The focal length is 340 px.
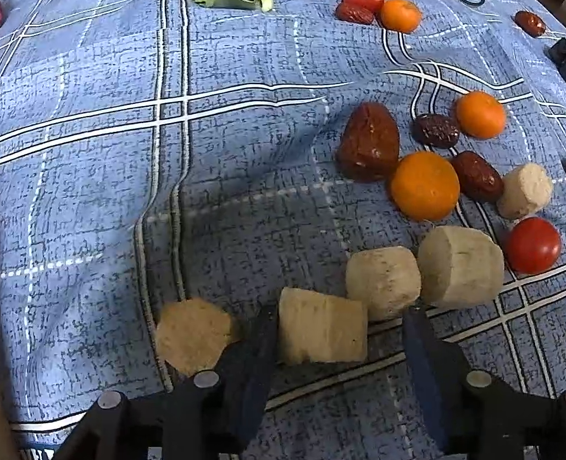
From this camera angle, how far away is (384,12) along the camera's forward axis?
217 mm

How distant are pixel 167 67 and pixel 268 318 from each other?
0.525ft

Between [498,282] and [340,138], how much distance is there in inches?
4.08

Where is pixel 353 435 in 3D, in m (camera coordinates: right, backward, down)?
(0.023, -0.109, 0.078)

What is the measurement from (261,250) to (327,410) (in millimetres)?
69

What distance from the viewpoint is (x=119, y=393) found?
74 mm

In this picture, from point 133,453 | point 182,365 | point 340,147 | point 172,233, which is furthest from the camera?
point 340,147

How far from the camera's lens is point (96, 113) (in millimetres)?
161

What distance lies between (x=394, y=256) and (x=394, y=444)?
0.076 meters

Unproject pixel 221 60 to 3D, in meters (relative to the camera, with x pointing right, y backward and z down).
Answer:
(-0.041, -0.186, -0.102)

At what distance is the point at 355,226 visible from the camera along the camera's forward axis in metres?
0.149

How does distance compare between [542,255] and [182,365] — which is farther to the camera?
[542,255]

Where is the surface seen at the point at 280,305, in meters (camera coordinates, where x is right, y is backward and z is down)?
(-0.001, -0.110, 0.025)

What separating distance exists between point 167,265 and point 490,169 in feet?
0.530

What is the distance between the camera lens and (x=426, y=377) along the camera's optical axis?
0.256 ft

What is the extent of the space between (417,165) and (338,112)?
0.156 ft

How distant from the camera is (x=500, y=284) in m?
0.117

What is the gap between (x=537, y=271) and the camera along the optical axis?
13.4 centimetres

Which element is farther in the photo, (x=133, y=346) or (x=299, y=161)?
(x=299, y=161)

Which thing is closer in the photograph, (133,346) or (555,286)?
(133,346)

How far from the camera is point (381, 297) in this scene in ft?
0.369

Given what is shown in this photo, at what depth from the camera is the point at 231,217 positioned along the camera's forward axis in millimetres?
144

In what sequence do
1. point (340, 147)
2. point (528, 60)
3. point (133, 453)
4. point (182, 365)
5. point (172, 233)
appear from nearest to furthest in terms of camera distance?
point (133, 453), point (182, 365), point (172, 233), point (340, 147), point (528, 60)
